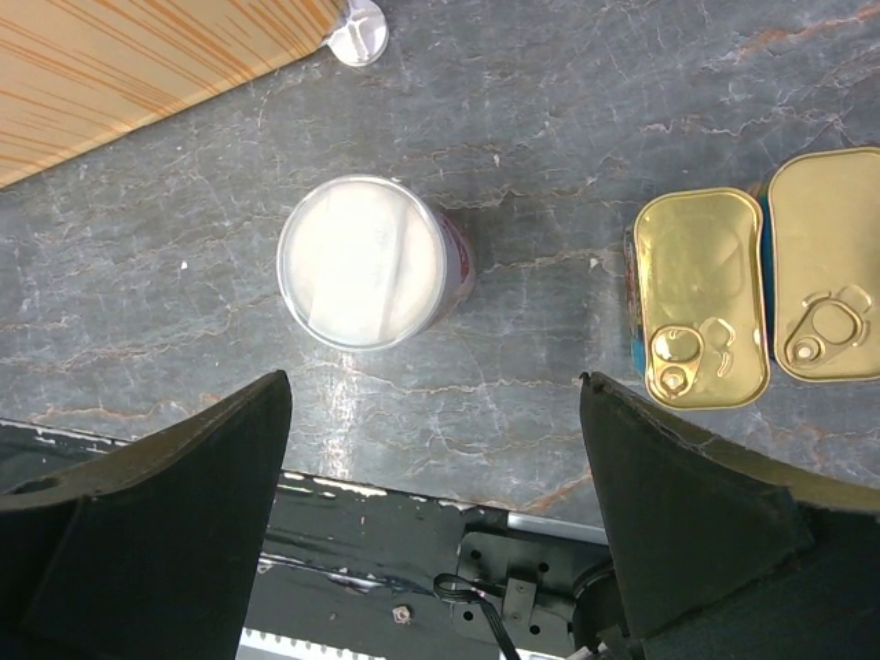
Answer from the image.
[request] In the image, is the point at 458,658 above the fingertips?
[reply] no
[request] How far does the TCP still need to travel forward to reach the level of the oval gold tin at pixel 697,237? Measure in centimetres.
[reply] 10.5 centimetres
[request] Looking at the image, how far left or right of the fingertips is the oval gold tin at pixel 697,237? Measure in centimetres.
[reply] right 11.9 centimetres
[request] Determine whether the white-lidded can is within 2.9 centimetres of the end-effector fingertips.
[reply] no
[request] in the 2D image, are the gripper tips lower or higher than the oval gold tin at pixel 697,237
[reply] lower
